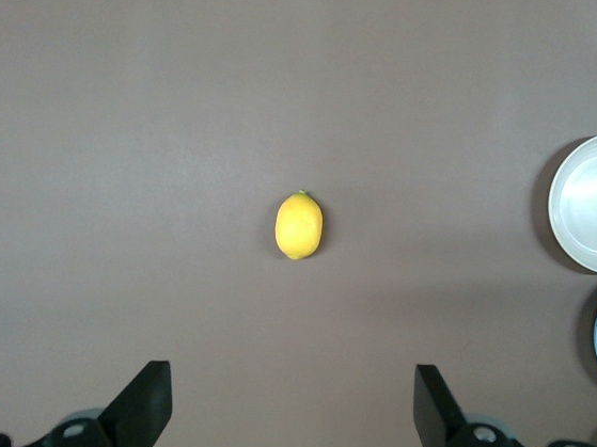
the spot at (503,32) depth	56.6 cm
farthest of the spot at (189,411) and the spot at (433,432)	the spot at (189,411)
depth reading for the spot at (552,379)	57.6 cm
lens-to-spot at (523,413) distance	58.0 cm
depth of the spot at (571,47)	56.0 cm
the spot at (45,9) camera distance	60.5 cm
